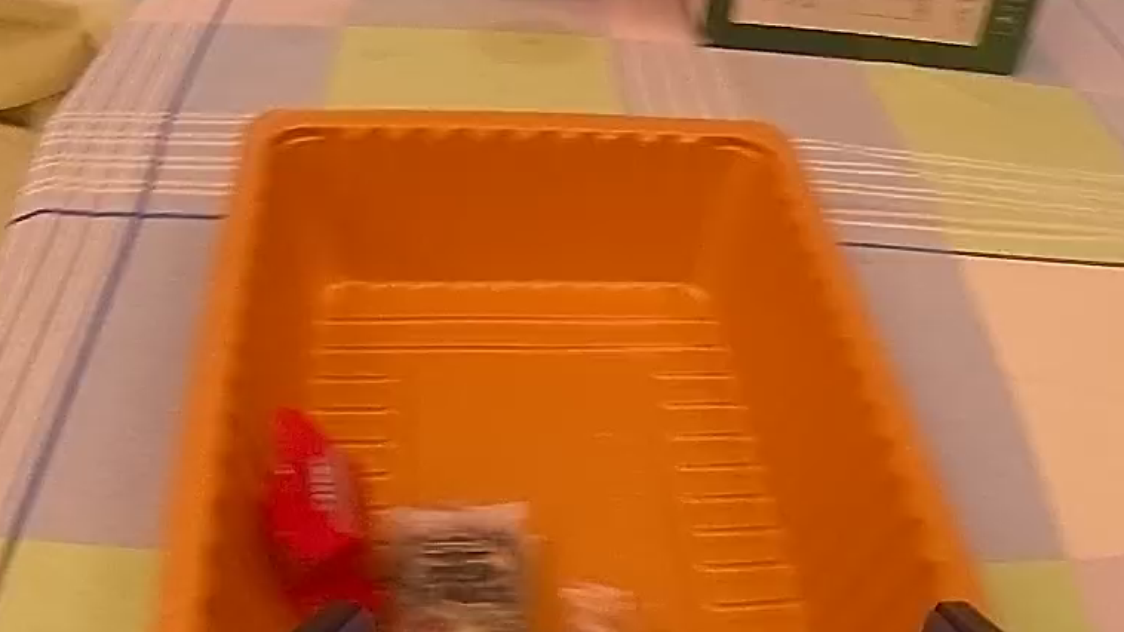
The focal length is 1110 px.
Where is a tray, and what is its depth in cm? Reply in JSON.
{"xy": [531, 141], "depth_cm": 41.7}
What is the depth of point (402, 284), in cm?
43.6
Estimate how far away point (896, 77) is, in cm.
62.2
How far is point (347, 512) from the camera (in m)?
0.292
